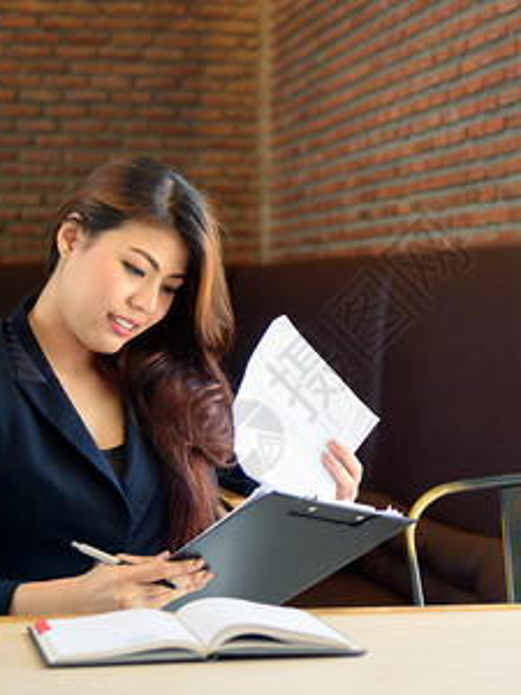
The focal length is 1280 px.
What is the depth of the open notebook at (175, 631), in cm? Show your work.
Edge pixels: (29, 636), (329, 625)
Real size ≈ 33.0 cm
Size in the image = √((329 - 29)² + (636 - 625)²) = 300 px
Distance from the camera = focal length × real size / size in the image = 1280 × 33.0 / 300 = 140.8 cm
